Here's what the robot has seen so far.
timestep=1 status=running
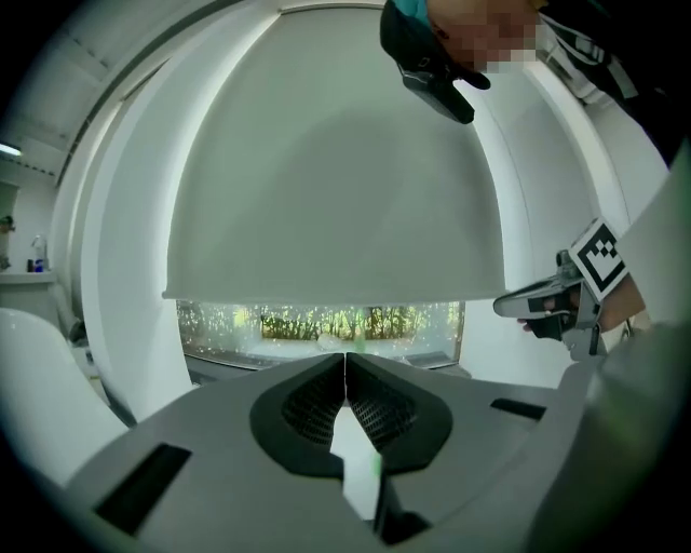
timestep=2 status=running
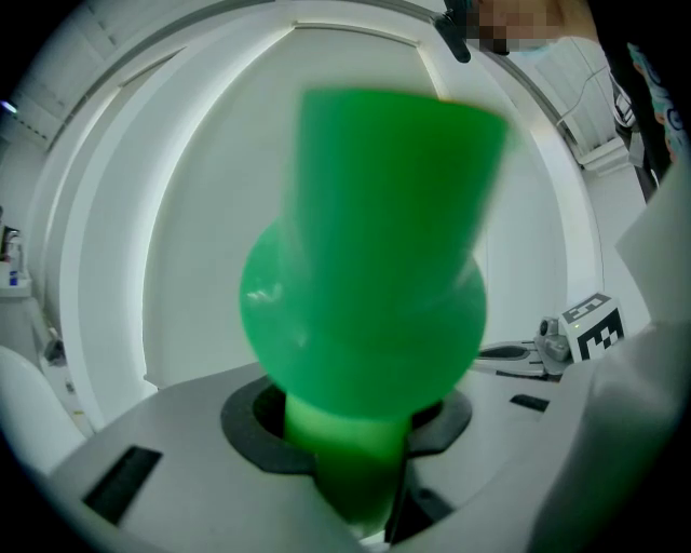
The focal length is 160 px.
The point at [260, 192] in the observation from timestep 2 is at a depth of 28.9 centimeters.
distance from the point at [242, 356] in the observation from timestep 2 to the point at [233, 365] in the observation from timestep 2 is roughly 3.2 centimeters
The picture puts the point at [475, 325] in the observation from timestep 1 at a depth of 40.2 centimeters.
